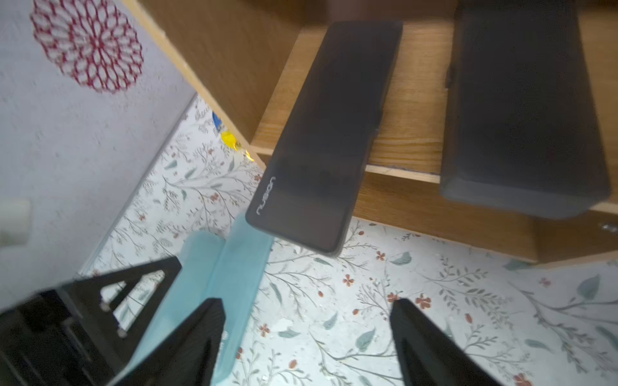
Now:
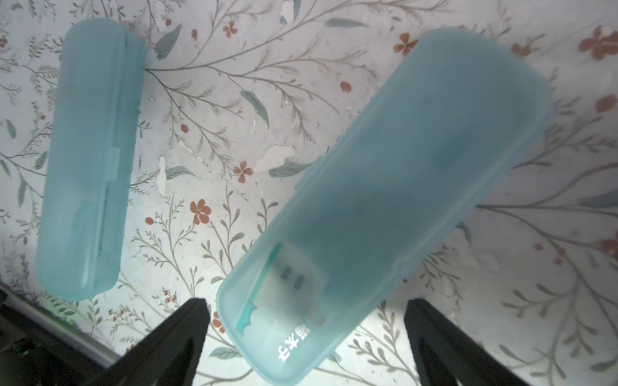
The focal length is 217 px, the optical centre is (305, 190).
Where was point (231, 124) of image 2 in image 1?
[262, 300]
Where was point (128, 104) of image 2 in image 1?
[210, 277]
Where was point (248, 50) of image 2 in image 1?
[277, 262]
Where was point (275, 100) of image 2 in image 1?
[286, 292]
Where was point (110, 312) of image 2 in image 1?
out of view
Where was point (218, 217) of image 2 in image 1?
[247, 356]
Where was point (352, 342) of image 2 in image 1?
out of view
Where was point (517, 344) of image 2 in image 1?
out of view
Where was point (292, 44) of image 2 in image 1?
[297, 265]
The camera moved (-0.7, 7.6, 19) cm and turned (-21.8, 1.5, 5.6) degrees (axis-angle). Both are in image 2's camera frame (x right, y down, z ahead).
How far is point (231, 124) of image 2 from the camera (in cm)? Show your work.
Same point in image 1: (262, 300)
Lens distortion: small, but non-square pixels can throw off triangulation
Estimated depth: about 16.7 cm
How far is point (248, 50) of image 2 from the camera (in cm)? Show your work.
Same point in image 1: (277, 262)
Lens distortion: small, but non-square pixels can throw off triangulation
Estimated depth: about 16.6 cm
